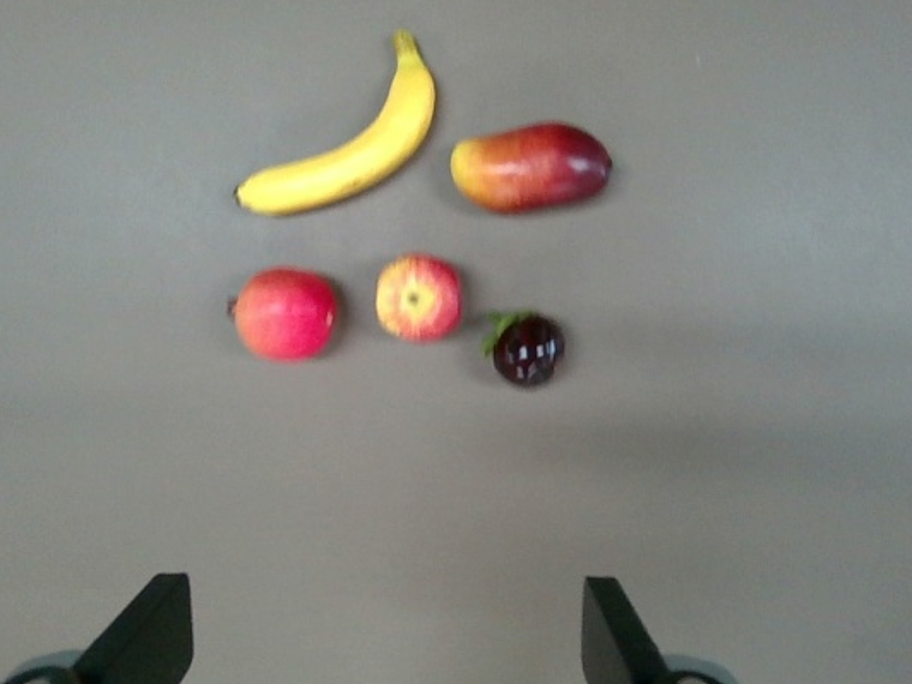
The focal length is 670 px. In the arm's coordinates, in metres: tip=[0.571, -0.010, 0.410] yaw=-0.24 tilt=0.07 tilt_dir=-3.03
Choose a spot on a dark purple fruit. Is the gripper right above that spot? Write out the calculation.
Dark purple fruit: at (523, 345)
Going straight down, the gripper lands at: (448, 377)
Error right in the picture: about 0.062 m
Error up in the picture: about 0.032 m
Picture right, in the arm's axes = (cos(yaw), sin(yaw)) = (cos(-0.24), sin(-0.24)) = (0.971, -0.238)
Picture up, in the arm's axes = (-sin(yaw), cos(yaw)) = (0.238, 0.971)
Move = error right * picture right + error up * picture up = 0.062 * (0.971, -0.238) + 0.032 * (0.238, 0.971) = (0.068, 0.016) m
New position = tip + move = (0.571, -0.010) + (0.068, 0.016) = (0.639, 0.006) m
Distance to move = sqrt(0.068^2 + 0.016^2) = 0.070 m
Lined up (within 0.02 m)? 0.070 >= 0.02, so no
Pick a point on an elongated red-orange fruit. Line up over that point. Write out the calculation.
Elongated red-orange fruit: at (547, 163)
Going straight down, the gripper lands at: (448, 377)
Error right in the picture: about 0.079 m
Error up in the picture: about 0.168 m
Picture right, in the arm's axes = (cos(yaw), sin(yaw)) = (cos(-0.24), sin(-0.24)) = (0.971, -0.238)
Picture up, in the arm's axes = (-sin(yaw), cos(yaw)) = (0.238, 0.971)
Move = error right * picture right + error up * picture up = 0.079 * (0.971, -0.238) + 0.168 * (0.238, 0.971) = (0.117, 0.144) m
New position = tip + move = (0.571, -0.010) + (0.117, 0.144) = (0.688, 0.134) m
Distance to move = sqrt(0.117^2 + 0.144^2) = 0.186 m
Lined up before the move (within 0.02 m)? 0.186 >= 0.02, so no
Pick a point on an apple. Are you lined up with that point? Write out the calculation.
Apple: at (417, 302)
Going straight down, the gripper lands at: (448, 377)
Error right in the picture: about -0.020 m
Error up in the picture: about 0.067 m
Picture right, in the arm's axes = (cos(yaw), sin(yaw)) = (cos(-0.24), sin(-0.24)) = (0.971, -0.238)
Picture up, in the arm's axes = (-sin(yaw), cos(yaw)) = (0.238, 0.971)
Move = error right * picture right + error up * picture up = -0.020 * (0.971, -0.238) + 0.067 * (0.238, 0.971) = (-0.003, 0.070) m
New position = tip + move = (0.571, -0.010) + (-0.003, 0.070) = (0.568, 0.060) m
Distance to move = sqrt((-0.003)^2 + 0.070^2) = 0.070 m
Lined up (within 0.02 m)? 0.070 >= 0.02, so no
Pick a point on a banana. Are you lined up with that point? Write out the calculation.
Banana: at (311, 182)
Going straight down, the gripper lands at: (448, 377)
Error right in the picture: about -0.103 m
Error up in the picture: about 0.163 m
Picture right, in the arm's axes = (cos(yaw), sin(yaw)) = (cos(-0.24), sin(-0.24)) = (0.971, -0.238)
Picture up, in the arm's axes = (-sin(yaw), cos(yaw)) = (0.238, 0.971)
Move = error right * picture right + error up * picture up = -0.103 * (0.971, -0.238) + 0.163 * (0.238, 0.971) = (-0.061, 0.183) m
New position = tip + move = (0.571, -0.010) + (-0.061, 0.183) = (0.510, 0.173) m
Distance to move = sqrt((-0.061)^2 + 0.183^2) = 0.193 m
Lined up (within 0.02 m)? 0.193 >= 0.02, so no
